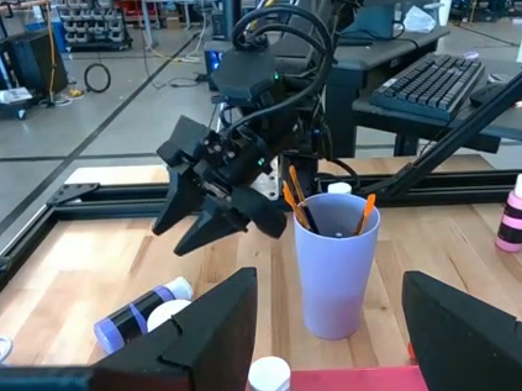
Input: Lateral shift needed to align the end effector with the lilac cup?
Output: right by 0.9 inches
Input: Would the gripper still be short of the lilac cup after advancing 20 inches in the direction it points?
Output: no
